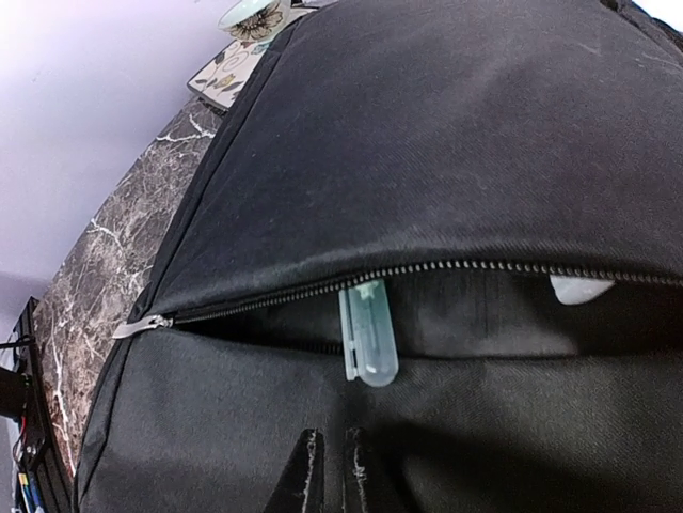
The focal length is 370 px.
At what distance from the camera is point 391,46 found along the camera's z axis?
0.134 metres

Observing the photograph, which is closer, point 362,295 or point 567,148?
point 567,148

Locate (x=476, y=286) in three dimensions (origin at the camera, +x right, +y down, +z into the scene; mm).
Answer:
(42, 9, 99)

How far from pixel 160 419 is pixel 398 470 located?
0.289 ft

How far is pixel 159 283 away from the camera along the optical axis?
0.155 meters

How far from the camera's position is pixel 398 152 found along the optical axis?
0.288ft

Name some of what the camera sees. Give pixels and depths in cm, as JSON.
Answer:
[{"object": "translucent plastic tube", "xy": [367, 332], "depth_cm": 10.6}]

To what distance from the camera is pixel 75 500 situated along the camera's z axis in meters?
0.109

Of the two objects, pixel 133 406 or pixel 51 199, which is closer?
pixel 133 406

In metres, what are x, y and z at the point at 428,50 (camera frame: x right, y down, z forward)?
(0.035, -0.075, 0.116)

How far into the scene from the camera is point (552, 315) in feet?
0.279

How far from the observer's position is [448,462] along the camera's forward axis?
8.2cm

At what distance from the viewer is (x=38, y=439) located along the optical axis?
0.944 ft

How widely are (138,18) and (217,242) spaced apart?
54.8 cm

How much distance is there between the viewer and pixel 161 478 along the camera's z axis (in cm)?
10.6

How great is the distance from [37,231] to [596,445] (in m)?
0.668

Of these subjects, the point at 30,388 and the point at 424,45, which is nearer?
the point at 424,45

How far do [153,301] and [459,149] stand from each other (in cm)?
13.7
